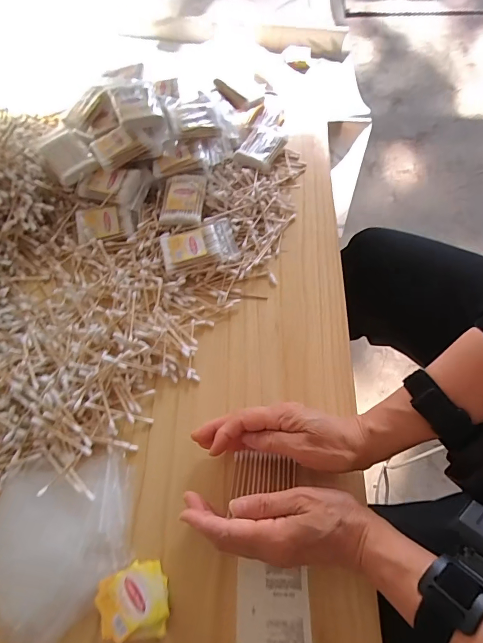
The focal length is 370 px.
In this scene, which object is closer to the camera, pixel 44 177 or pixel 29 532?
pixel 29 532

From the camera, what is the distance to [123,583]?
0.313 m

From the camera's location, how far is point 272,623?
0.313 meters

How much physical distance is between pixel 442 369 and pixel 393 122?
1324mm

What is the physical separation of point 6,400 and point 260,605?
1.026 ft

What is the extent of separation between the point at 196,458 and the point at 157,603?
0.123 m

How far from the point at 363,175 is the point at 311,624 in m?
1.154

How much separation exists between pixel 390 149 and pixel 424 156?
11.2cm

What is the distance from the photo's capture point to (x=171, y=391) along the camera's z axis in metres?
0.408

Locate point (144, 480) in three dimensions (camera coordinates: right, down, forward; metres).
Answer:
(-0.095, 0.156, 0.366)

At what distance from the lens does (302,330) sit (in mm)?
435

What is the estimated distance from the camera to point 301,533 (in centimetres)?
28.0

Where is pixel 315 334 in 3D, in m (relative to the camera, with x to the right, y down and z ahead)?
(0.085, 0.015, 0.432)

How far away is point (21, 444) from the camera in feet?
1.230

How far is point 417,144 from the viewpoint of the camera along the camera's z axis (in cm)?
124.1

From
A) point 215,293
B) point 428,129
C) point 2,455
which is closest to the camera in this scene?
point 2,455

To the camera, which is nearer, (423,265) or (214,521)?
(214,521)

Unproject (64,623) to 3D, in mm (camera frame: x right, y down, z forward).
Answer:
(-146, 250, 309)

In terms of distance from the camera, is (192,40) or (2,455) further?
(192,40)

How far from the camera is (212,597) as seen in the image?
34.4 centimetres

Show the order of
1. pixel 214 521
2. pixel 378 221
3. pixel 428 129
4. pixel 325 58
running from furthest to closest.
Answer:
pixel 428 129 → pixel 378 221 → pixel 325 58 → pixel 214 521

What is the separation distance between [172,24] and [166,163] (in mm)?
525

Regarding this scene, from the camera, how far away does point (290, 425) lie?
12.70 inches
